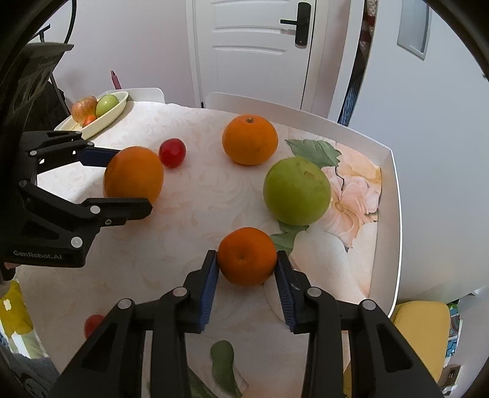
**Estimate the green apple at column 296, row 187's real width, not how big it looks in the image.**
2.0 in

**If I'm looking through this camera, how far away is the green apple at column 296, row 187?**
4.8 in

